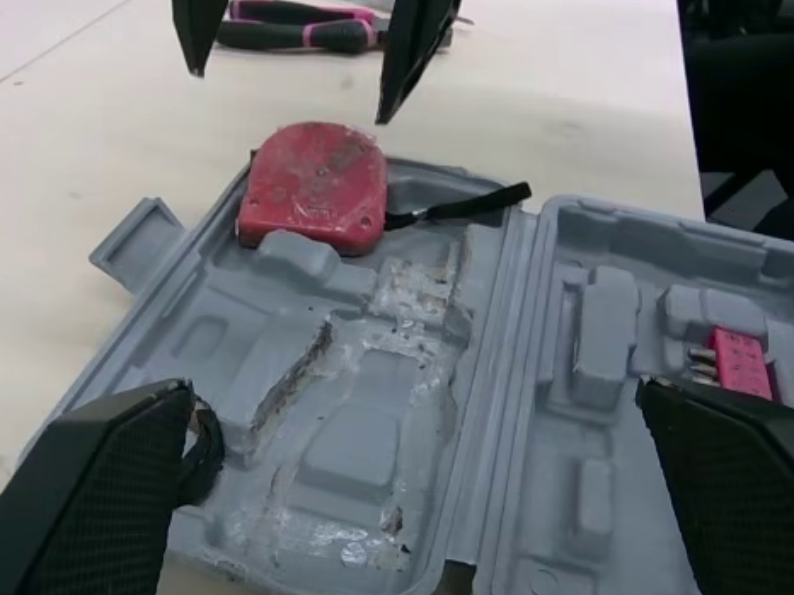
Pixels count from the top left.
the red tape measure–the pliers distance - 9.1 inches
the red tape measure camera distance - 11.0 inches
the red tape measure measured width - 2.3 inches
